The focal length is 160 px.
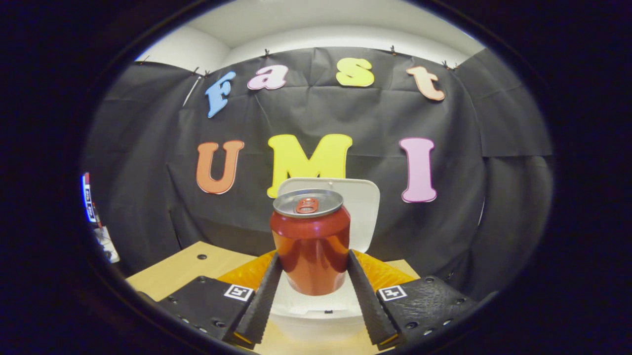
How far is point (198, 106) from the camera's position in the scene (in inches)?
26.04

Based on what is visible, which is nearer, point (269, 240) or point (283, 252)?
point (283, 252)

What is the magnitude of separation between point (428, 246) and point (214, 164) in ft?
3.799

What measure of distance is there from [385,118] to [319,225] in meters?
0.659

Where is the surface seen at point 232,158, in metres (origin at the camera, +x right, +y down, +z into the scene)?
(-0.405, -0.135, 0.662)

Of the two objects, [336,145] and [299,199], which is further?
[336,145]

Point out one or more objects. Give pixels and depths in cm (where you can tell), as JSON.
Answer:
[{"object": "red pop can", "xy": [311, 241], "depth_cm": 9.3}, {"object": "white desktop bin", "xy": [316, 315]}]

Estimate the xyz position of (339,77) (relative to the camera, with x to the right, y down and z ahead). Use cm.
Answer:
(11.0, -58.7, 59.6)

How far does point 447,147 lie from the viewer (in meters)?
0.506

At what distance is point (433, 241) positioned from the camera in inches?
21.78

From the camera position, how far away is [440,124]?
1.654 ft

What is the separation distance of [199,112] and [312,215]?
3.487 ft

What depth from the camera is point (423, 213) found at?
1.818 feet

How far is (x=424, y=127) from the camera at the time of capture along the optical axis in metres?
0.529

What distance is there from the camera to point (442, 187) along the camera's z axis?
1.732 ft

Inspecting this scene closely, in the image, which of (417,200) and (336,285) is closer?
(336,285)

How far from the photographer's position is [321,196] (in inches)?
4.93

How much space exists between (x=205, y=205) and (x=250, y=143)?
0.442 m
